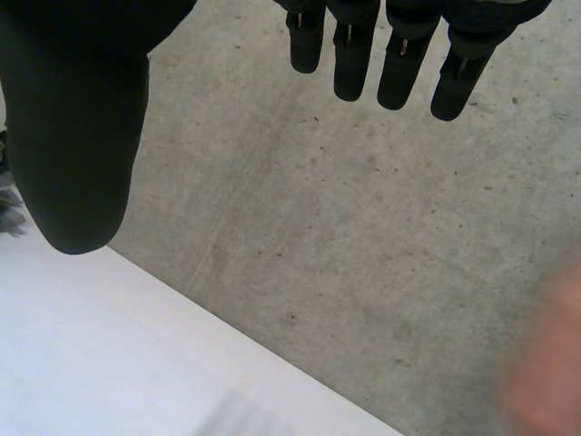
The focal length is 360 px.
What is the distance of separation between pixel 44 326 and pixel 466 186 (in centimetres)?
65.3

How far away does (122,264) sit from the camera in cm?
70.7

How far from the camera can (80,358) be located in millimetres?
407

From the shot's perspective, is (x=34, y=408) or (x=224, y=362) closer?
(x=34, y=408)

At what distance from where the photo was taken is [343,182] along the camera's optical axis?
2.153 ft

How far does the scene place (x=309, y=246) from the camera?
0.667 meters

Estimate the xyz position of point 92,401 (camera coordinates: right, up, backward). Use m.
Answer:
(-0.198, -0.189, -0.360)

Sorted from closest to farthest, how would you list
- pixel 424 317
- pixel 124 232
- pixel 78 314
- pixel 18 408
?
1. pixel 18 408
2. pixel 78 314
3. pixel 424 317
4. pixel 124 232

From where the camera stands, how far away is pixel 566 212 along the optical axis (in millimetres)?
576

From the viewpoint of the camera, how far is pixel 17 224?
0.602 m

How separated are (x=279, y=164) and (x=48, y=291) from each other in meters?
0.422

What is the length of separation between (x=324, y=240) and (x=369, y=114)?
0.794 ft

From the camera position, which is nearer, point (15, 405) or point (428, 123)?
point (15, 405)

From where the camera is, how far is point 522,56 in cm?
59.5

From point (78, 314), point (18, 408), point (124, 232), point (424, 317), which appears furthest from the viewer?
point (124, 232)

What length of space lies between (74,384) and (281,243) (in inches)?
15.55

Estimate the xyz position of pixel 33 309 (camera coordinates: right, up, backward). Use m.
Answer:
(-0.319, -0.118, -0.445)

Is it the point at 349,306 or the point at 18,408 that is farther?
the point at 349,306

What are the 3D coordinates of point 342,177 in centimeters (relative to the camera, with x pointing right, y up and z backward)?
(10.1, 6.9, -65.7)

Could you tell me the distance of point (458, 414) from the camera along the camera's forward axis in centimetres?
60.4

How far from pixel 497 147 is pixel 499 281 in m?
0.225

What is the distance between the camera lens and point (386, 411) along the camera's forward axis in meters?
0.630

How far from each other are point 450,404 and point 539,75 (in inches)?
22.62
